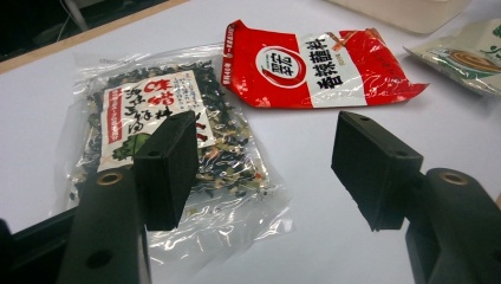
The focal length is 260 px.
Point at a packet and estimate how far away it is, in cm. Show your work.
Position in the image: (327, 69)
Edges: (224, 62), (403, 73)
Apparent size = √((403 - 224)² + (73 - 62)²) = 179 px
Actual size ≈ 20.2 cm
Depth = focal length × actual size / apparent size = 260 × 20.2 / 179 = 29.3 cm
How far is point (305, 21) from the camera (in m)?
0.401
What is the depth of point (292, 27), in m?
0.390
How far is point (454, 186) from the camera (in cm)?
6.9
